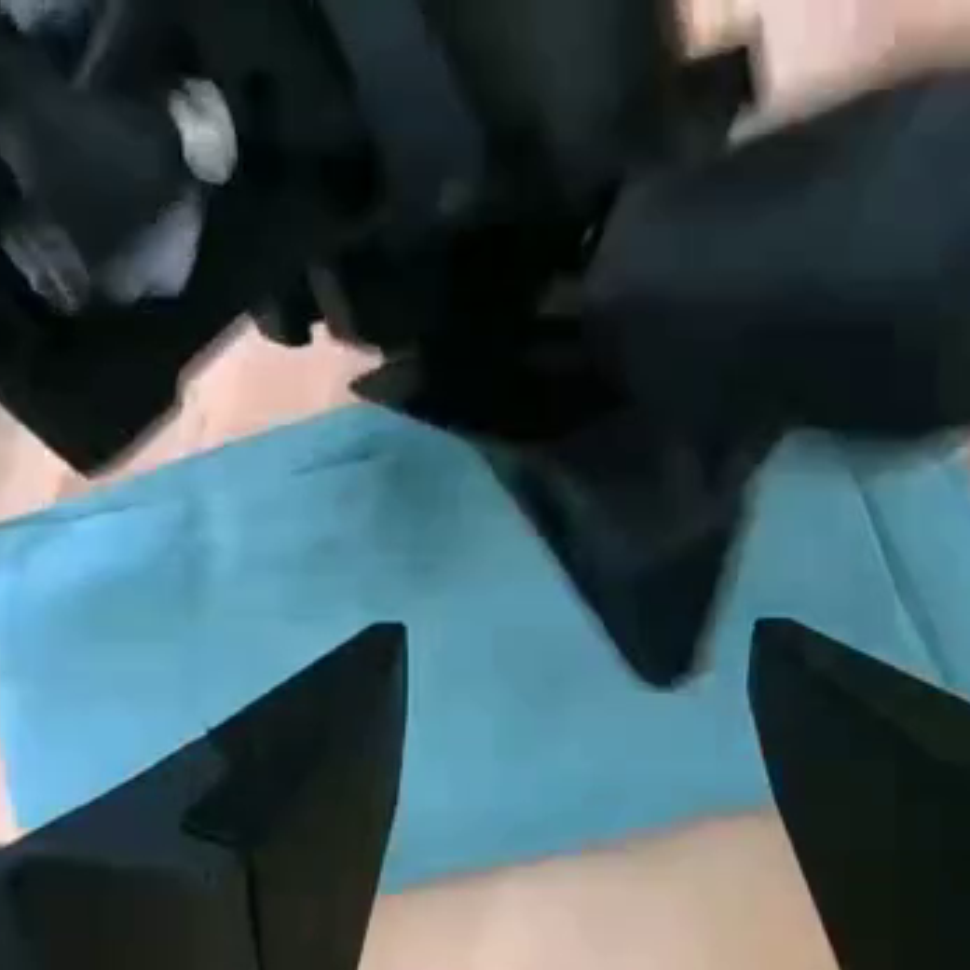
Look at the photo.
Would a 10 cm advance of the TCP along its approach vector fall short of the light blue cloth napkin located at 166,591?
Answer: yes
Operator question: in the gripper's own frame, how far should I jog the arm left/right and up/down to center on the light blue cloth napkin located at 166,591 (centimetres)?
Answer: left by 10.5 cm, down by 5.4 cm
